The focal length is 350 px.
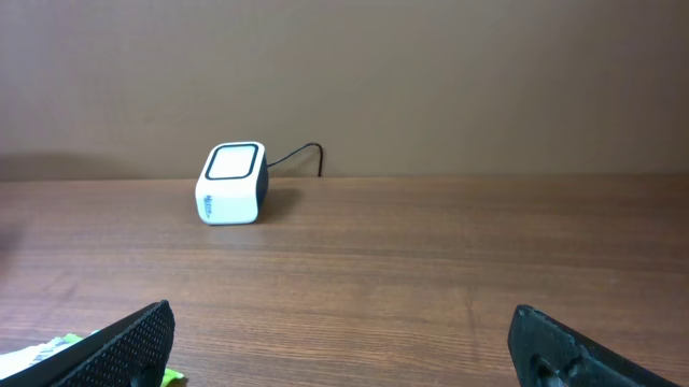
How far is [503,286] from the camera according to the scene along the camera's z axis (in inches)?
13.99

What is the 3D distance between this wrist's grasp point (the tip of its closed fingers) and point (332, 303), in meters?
0.267

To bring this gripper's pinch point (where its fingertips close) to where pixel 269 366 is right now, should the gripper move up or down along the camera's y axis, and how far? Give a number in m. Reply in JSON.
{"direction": "down", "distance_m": 0.111}

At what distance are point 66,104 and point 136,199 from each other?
23.9cm

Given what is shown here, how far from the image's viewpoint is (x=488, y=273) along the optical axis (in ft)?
1.225

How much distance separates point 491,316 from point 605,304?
4.29 inches

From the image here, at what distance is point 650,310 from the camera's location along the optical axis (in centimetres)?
31.4

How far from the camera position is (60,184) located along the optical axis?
2.297ft

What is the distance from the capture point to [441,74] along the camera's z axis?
0.537 meters

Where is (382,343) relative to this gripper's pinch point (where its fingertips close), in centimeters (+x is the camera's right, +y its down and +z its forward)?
(3.6, 9.7, 20.9)

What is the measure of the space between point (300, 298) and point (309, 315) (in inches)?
1.06

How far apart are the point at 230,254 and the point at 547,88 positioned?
0.517 meters

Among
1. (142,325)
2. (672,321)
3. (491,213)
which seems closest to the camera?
(142,325)

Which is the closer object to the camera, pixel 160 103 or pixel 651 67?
pixel 651 67

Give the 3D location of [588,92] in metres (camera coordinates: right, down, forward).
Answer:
(0.372, -0.150, 0.520)

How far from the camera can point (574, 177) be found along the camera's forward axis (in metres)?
0.561

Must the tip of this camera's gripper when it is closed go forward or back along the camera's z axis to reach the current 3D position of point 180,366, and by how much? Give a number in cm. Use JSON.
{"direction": "forward", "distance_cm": 20.2}

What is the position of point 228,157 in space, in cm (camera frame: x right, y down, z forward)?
(-17.1, -5.3, 53.1)

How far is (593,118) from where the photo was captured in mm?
535

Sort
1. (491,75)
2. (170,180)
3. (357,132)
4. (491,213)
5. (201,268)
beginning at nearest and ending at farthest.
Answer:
1. (201,268)
2. (491,213)
3. (491,75)
4. (357,132)
5. (170,180)

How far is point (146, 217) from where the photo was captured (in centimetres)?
54.4

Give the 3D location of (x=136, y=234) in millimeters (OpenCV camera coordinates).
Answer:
(-295, 61, 499)

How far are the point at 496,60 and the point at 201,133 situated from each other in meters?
0.509

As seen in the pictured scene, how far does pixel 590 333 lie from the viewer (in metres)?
0.297

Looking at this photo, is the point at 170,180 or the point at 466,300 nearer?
the point at 466,300

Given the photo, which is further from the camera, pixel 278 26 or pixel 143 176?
pixel 143 176

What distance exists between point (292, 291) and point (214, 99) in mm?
392
